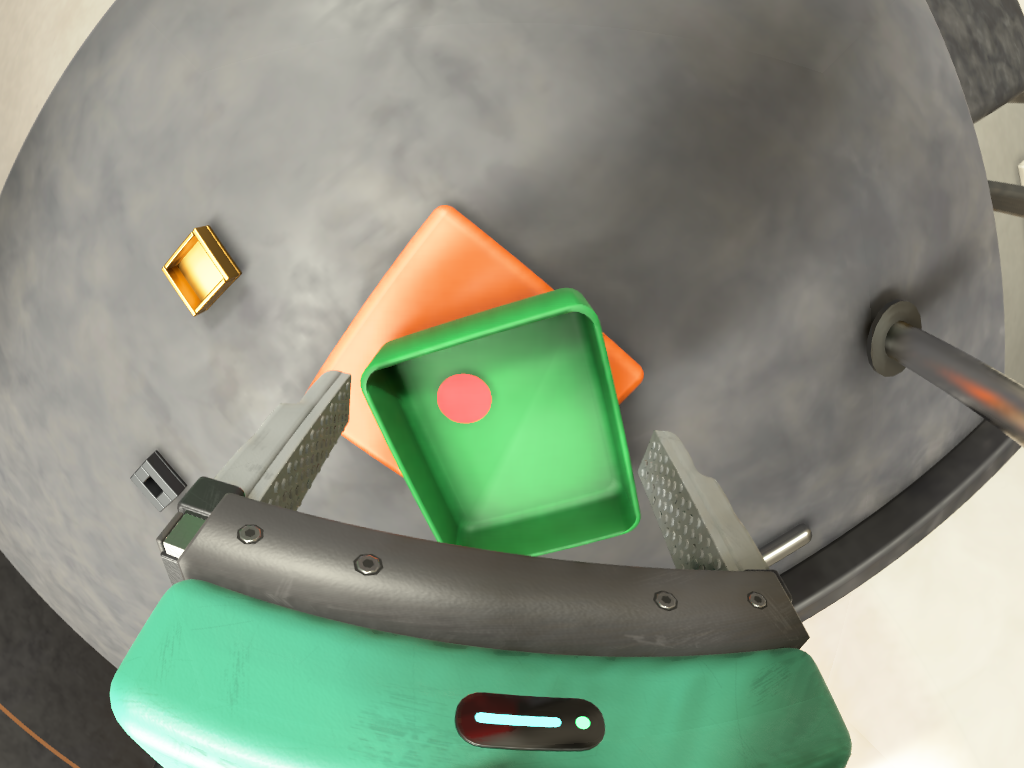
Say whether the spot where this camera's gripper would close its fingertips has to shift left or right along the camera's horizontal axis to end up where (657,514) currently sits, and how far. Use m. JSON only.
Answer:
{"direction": "right", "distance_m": 0.053}

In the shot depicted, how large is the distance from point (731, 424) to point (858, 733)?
1643 mm

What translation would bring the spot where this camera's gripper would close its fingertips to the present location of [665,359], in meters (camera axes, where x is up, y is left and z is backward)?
(0.028, -0.083, -0.065)

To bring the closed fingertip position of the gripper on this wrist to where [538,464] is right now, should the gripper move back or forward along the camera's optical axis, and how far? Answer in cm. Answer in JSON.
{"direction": "forward", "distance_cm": 7.1}

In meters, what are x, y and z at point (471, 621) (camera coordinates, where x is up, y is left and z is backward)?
(-0.035, 0.006, -0.061)

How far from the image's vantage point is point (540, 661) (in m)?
0.056

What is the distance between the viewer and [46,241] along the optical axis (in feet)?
0.613

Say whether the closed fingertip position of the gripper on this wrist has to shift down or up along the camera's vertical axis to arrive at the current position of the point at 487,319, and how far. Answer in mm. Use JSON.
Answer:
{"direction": "up", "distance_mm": 41}

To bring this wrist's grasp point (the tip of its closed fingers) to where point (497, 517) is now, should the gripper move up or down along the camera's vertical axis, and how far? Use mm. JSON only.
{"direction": "down", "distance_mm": 59}

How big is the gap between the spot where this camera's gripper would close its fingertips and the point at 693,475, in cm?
6.9

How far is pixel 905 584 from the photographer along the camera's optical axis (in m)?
1.177

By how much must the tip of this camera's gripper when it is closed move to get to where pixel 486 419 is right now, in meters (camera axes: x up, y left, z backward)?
(-0.002, 0.009, -0.060)

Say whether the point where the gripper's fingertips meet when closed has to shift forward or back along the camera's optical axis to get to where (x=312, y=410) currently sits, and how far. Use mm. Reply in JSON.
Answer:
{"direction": "back", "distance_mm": 37}

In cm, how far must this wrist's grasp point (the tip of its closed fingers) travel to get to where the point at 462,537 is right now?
10.8

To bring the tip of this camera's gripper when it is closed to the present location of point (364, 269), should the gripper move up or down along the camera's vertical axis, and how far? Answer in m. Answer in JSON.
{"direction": "up", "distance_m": 0.070}

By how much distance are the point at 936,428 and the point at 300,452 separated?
1.369 feet

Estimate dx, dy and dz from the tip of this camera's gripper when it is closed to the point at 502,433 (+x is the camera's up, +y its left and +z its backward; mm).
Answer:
(-9, 1, -63)

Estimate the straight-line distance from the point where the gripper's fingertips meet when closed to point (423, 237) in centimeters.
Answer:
9.1

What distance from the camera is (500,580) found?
0.070 m

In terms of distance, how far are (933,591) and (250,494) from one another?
2.032m
